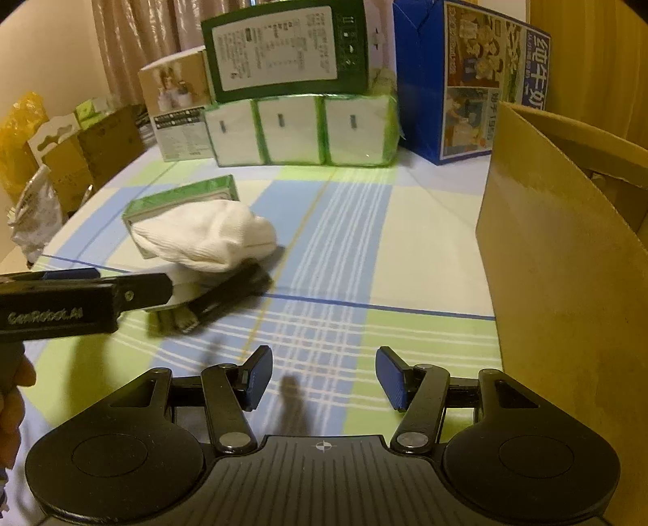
The surface at column 521, row 247 lies at a distance from the surface at column 218, row 427 of about 17cm.
Looking through the camera, the surface at column 551, row 257 is about 11cm away.
Out of the surface at column 218, row 427 and the surface at column 382, row 264, the one further from the camera is the surface at column 382, row 264.
Seen from the camera, the surface at column 506, row 509 lies at a depth of 3cm.
Measured point to point, the surface at column 506, row 509 and the surface at column 551, row 257 are 12cm apart.
The distance between the lens and the surface at column 521, row 247 is 15cm.
Judging by eye, the surface at column 273, row 34 is 26cm from the camera.
A straight line from the surface at column 273, row 34 to the surface at column 345, row 51 would be 8cm long.
